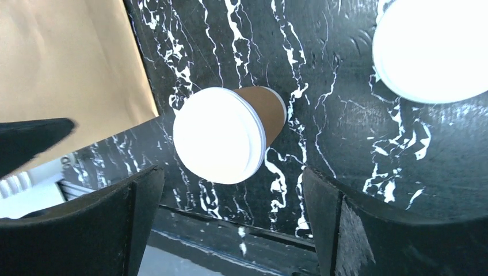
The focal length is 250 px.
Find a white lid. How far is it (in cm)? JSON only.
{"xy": [219, 136], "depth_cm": 21.2}
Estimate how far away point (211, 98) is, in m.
0.210
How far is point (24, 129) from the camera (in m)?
0.172
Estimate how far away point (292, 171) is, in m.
0.312
